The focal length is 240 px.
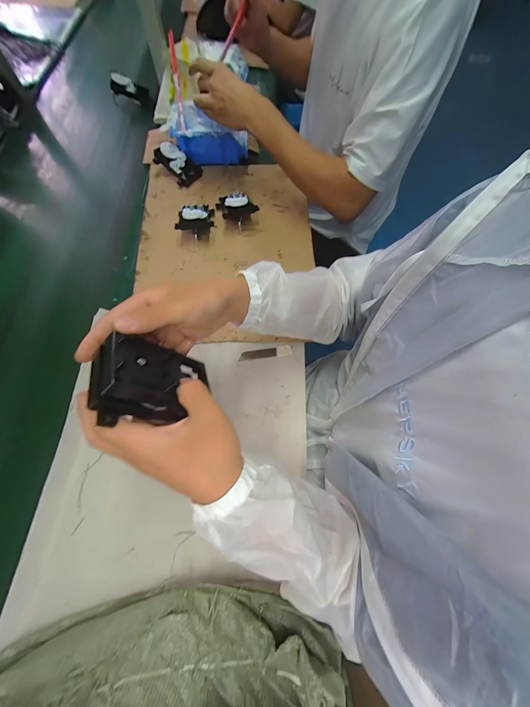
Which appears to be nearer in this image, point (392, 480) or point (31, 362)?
point (392, 480)

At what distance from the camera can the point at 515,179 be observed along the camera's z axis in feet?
0.609

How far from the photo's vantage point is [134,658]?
11.21 inches

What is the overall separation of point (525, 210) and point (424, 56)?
40.9 cm

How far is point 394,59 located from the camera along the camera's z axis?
386mm

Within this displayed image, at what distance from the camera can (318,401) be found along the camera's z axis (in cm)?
47.6

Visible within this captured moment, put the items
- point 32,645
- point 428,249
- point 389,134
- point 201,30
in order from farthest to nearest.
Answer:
point 201,30, point 389,134, point 32,645, point 428,249

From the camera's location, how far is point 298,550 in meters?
0.204

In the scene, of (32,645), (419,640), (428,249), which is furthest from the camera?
(32,645)

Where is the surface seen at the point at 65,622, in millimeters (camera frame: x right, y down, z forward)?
(-253, 341, 305)

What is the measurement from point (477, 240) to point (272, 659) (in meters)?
0.468

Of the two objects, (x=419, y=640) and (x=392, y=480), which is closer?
(x=419, y=640)

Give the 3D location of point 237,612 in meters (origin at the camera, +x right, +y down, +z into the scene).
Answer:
(-0.035, 0.331, 0.308)

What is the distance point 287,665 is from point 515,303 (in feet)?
1.413

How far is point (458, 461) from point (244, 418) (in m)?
0.290

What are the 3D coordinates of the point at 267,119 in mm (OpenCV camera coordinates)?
(4, -453, 466)

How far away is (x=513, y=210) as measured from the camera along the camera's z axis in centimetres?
18.4

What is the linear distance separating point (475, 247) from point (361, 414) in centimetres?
20.8

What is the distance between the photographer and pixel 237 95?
0.459 meters

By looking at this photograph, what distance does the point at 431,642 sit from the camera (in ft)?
0.500

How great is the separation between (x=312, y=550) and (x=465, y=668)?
0.101 metres

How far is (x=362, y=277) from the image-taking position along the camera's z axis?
1.157 ft

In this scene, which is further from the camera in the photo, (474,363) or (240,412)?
(240,412)
